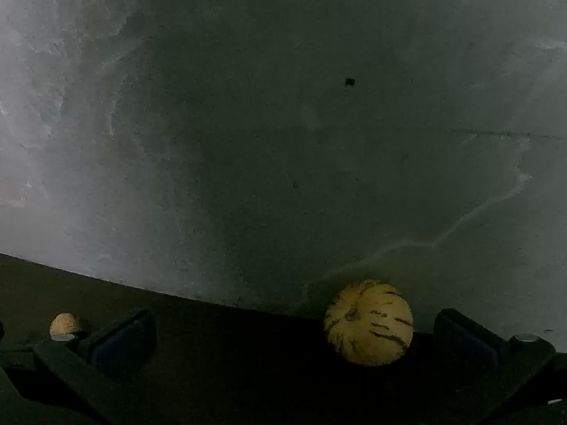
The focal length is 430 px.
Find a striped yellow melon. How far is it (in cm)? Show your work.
Pixel: (368, 322)
Endpoints: (340, 354), (400, 294)
Size in pixels = sqrt((400 - 340)^2 + (354 - 294)^2) = 85 px
Actual size: about 4.7 cm
Distance = focal length * actual size / size in pixels = 430 * 4.7 / 85 = 23.8 cm
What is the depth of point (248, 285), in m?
0.302
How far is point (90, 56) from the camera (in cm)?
21.5
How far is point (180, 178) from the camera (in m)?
0.255
